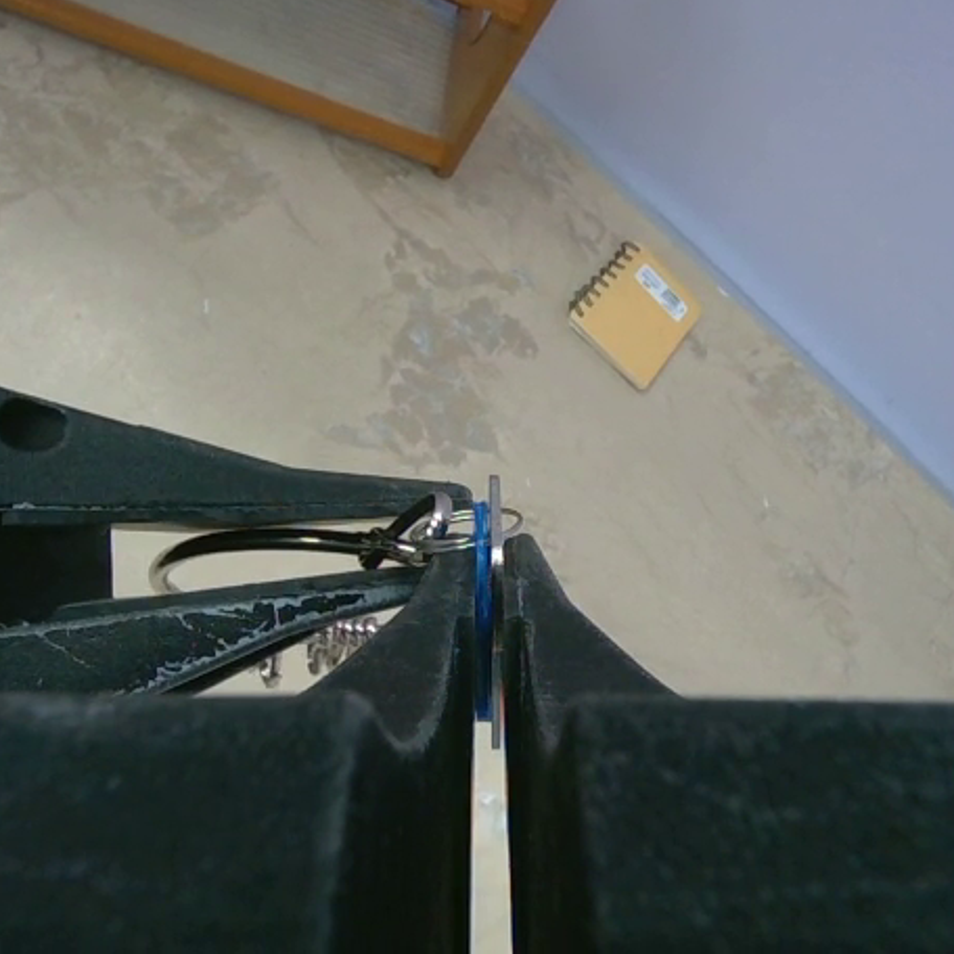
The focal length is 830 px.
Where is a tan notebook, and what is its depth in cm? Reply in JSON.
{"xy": [634, 310], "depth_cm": 63.6}
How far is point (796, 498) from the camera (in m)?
0.66
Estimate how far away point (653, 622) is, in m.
0.57
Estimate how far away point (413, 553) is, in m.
0.15
